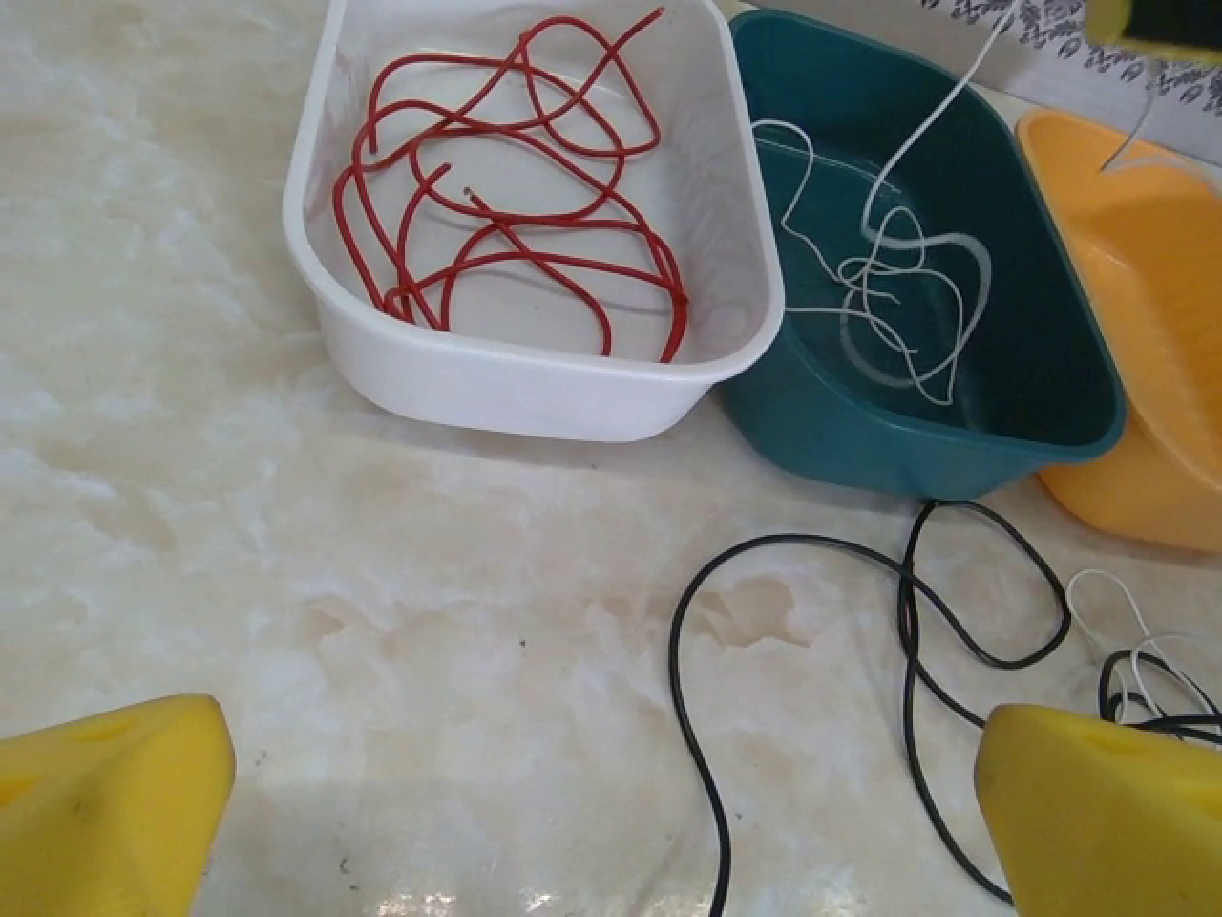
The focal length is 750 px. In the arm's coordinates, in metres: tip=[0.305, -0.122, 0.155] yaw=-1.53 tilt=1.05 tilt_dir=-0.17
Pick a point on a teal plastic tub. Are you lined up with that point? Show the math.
Teal plastic tub: pixel (1037, 390)
Spot straight below the gripper: (426, 841)
Offset right in the picture ≈ 0.241 m
Offset up in the picture ≈ 0.185 m
Picture right, in the arm's axes = (cos(yaw), sin(yaw)) = (cos(-1.53), sin(-1.53)) = (0.041, -0.999)
Picture up, in the arm's axes = (-sin(yaw), cos(yaw)) = (0.999, 0.041)
Move = offset right * picture right + offset up * picture up = 0.241 * (0.041, -0.999) + 0.185 * (0.999, 0.041) = (0.195, -0.233) m
New position = tip + move = (0.305, -0.122) + (0.195, -0.233) = (0.500, -0.355) m
Length of the move = sqrt(0.195^2 + (-0.233)^2) = 0.304 m
Lined up (within 0.02 m)? 0.304 >= 0.02, so no
